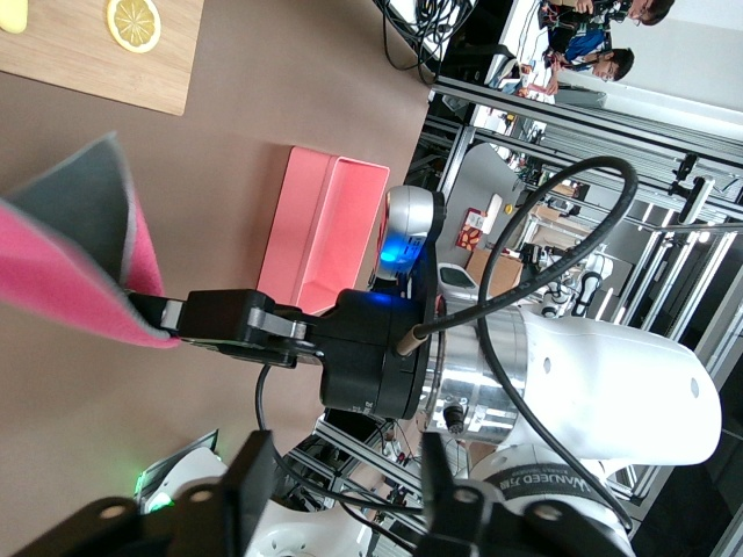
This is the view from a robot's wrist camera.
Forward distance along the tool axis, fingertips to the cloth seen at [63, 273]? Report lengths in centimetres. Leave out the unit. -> 16
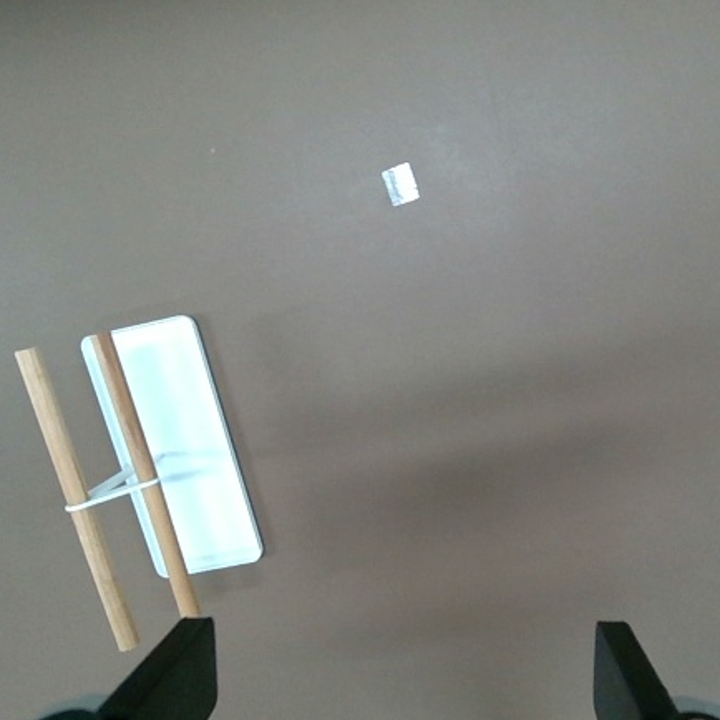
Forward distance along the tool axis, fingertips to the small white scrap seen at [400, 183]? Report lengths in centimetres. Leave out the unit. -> 39
